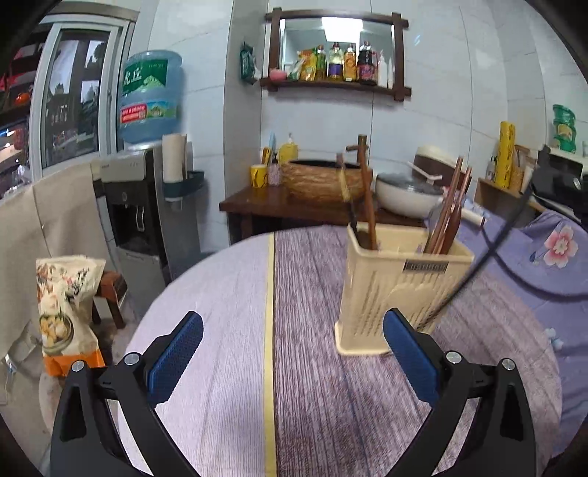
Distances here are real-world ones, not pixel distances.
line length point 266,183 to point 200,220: 38cm
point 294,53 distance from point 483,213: 119cm
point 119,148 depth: 73cm
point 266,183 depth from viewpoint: 110cm
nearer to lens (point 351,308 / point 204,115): point 351,308
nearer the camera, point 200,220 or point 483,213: point 483,213
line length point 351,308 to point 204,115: 91cm
